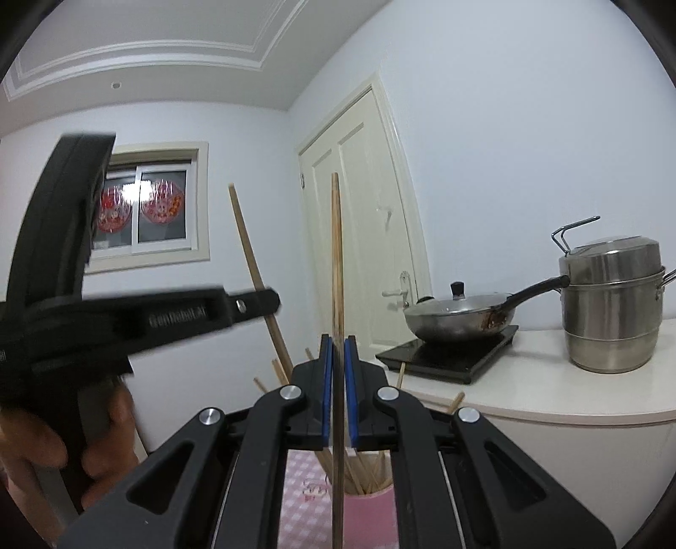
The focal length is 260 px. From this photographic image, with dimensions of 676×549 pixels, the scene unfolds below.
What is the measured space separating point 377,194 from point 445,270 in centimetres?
50.1

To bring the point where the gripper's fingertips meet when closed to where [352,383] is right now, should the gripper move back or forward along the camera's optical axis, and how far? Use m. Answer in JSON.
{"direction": "back", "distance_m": 0.038}

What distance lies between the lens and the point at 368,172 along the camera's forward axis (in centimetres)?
122.8

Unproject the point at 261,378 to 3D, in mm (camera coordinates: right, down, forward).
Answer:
(-484, 657, 1552)

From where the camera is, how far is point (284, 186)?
179.9 cm

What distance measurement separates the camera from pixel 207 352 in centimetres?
139.7

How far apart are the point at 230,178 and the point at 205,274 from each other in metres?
0.67

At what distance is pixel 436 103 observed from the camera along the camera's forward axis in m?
0.84

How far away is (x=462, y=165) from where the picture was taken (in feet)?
2.67

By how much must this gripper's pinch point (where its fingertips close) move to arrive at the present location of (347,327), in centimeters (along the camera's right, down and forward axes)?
(6.6, 25.8, 137.4)

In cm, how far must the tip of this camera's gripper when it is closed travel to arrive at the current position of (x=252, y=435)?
7.4

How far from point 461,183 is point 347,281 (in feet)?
2.73

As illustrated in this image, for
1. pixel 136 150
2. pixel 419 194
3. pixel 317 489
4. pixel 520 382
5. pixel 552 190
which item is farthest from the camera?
pixel 136 150

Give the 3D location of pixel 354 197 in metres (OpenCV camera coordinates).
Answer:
(0.094, -0.417, 1.341)

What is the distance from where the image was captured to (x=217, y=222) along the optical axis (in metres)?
1.53

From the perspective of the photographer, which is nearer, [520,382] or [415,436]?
[415,436]

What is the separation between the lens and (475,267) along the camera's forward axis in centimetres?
83.0

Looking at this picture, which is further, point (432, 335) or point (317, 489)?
point (432, 335)

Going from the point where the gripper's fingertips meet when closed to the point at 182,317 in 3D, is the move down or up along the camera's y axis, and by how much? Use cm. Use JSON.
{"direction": "up", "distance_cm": 2.4}

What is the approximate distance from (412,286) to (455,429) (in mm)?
1050

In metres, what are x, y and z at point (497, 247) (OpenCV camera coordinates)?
(0.534, -0.095, 0.751)

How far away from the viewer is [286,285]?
172.7cm

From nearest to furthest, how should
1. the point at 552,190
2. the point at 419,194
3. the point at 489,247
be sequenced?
the point at 552,190 < the point at 489,247 < the point at 419,194

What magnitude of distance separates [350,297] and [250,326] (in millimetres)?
657

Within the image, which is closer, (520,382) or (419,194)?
(520,382)

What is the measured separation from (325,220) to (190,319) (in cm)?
156.1

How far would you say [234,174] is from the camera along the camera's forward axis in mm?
1613
